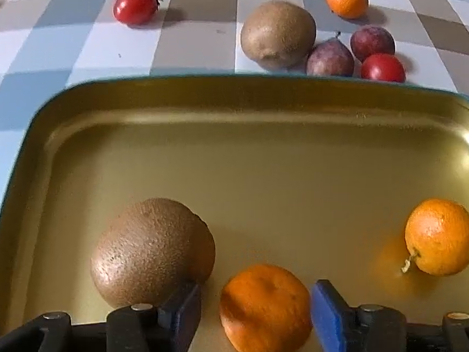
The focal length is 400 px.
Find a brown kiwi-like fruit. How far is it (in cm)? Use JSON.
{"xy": [157, 246], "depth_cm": 15.9}
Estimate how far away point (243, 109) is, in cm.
25.8
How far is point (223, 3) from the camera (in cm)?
34.6
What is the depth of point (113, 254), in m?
0.16
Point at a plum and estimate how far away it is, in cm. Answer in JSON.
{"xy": [330, 57], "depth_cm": 26.8}
